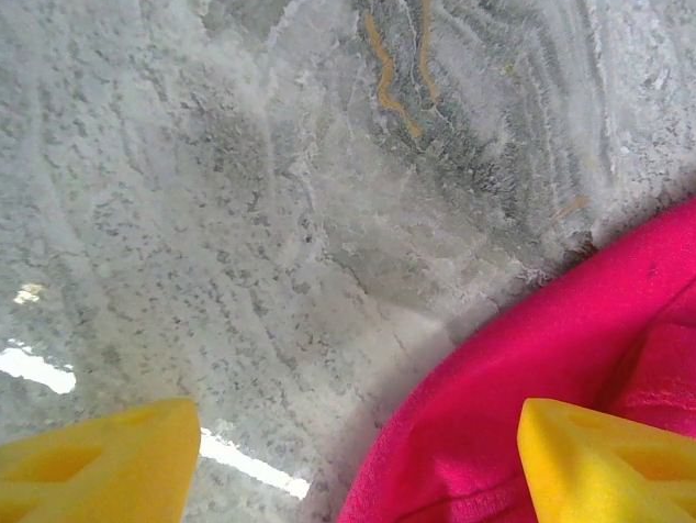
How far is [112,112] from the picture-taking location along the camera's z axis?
83 mm

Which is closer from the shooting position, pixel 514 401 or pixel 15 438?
pixel 15 438

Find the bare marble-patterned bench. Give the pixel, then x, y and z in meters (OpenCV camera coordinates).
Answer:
(270, 215), at (-0.017, -0.010, 0.095)

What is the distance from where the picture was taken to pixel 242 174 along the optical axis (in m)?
0.092

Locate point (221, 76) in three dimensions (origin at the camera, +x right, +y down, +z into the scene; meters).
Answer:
(-0.026, -0.037, 0.087)

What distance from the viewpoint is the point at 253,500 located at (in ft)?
0.355

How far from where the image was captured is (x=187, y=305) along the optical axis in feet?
0.309

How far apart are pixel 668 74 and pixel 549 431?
103 millimetres

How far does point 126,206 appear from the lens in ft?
0.285

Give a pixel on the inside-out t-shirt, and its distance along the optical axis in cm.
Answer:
[511, 371], 11.3 cm

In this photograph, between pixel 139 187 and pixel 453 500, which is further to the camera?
pixel 453 500

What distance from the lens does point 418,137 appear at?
0.100 m

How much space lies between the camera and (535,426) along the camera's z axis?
8.5 cm

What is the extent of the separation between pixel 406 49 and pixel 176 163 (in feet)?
0.183

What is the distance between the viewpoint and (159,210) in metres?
0.089

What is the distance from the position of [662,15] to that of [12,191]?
157 millimetres

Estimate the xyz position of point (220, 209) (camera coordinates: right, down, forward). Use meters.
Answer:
(-0.027, -0.011, 0.092)

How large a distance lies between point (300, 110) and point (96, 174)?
43mm
